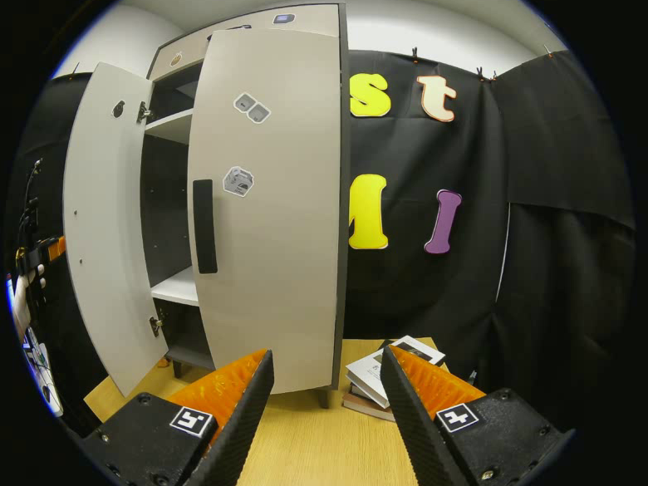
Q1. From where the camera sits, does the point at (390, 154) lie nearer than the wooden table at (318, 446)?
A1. No.

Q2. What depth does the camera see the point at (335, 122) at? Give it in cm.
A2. 37.1 cm.

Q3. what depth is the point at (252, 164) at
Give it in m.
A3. 0.355 m.

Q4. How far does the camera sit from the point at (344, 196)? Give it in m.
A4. 0.403 m.

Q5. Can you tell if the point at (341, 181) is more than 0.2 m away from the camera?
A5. Yes.

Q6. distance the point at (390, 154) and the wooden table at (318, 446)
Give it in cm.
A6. 104.7 cm.

